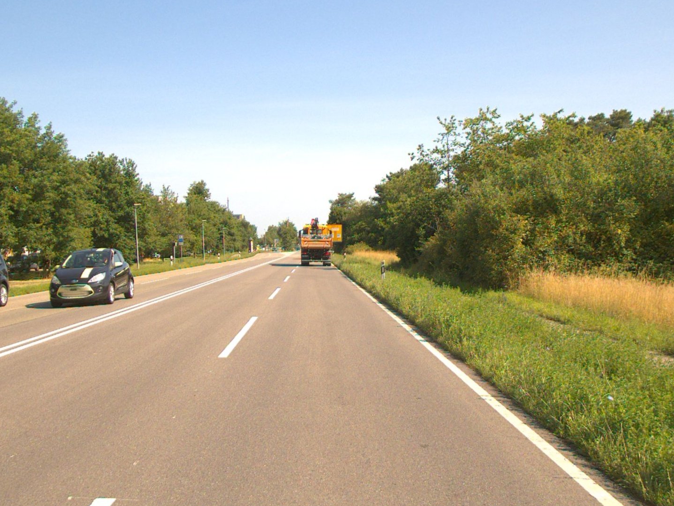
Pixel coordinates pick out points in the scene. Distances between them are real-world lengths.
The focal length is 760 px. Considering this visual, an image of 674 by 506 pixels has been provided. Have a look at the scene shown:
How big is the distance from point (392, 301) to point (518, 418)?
12.6 meters

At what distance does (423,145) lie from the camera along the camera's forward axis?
179ft

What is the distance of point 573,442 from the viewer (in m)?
6.11

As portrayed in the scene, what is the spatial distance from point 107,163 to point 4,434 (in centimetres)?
6804

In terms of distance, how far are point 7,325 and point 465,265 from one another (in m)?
21.7

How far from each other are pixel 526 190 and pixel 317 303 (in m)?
10.8

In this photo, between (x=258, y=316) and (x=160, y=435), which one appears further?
(x=258, y=316)

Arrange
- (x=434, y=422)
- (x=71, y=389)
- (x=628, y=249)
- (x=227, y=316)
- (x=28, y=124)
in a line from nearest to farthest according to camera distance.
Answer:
(x=434, y=422), (x=71, y=389), (x=227, y=316), (x=628, y=249), (x=28, y=124)

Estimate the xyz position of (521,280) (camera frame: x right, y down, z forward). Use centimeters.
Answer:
(581, 83, 2400)

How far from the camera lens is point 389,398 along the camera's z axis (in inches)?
309

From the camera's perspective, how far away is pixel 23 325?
1495cm

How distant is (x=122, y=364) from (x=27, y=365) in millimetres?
1178

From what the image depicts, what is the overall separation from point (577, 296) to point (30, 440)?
15.4 meters

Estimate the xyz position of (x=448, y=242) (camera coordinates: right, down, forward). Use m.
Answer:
(5.50, -0.49, 37.65)

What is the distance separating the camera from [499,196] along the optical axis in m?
28.3

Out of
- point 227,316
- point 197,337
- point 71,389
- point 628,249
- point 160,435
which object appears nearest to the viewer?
point 160,435

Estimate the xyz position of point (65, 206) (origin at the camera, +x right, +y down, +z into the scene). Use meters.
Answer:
(-16.85, -2.74, 46.86)

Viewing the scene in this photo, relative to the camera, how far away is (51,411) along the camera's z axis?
7149 mm

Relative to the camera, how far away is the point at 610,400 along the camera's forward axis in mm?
6337

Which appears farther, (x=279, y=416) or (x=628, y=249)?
(x=628, y=249)

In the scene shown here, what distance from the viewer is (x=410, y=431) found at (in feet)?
21.0

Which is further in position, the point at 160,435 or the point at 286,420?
the point at 286,420

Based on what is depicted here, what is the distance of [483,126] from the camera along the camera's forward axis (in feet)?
170
